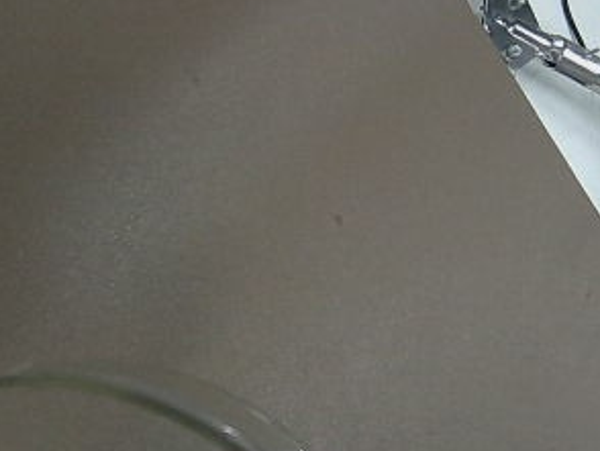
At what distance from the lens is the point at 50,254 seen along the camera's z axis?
230 mm

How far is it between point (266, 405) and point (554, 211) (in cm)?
15.5

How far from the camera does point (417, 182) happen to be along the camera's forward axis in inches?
12.41

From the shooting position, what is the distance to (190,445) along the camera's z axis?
240mm

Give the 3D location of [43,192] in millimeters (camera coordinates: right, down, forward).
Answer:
(-62, -8, 233)

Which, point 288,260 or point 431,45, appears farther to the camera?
point 431,45

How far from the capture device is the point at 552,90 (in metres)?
0.542

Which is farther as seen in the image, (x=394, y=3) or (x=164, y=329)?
(x=394, y=3)

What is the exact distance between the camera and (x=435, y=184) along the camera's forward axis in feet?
1.052

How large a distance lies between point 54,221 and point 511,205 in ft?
0.577

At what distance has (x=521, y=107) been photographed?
1.184 ft

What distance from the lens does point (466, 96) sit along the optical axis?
342mm

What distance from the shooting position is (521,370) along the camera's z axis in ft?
1.069

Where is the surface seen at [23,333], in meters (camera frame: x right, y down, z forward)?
(-0.063, 0.025, 0.222)

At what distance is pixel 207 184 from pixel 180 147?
0.012 m

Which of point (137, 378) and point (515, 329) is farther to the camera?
point (515, 329)

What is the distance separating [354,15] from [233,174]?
0.267 ft

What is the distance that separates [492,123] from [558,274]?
0.062 metres

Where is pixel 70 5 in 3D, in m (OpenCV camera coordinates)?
(-0.060, -0.058, 0.249)

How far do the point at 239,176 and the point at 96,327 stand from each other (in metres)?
0.062

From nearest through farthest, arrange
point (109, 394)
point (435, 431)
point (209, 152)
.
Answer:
point (109, 394) → point (209, 152) → point (435, 431)

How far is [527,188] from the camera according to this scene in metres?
0.351

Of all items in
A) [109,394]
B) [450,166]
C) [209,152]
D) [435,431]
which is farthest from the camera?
[450,166]
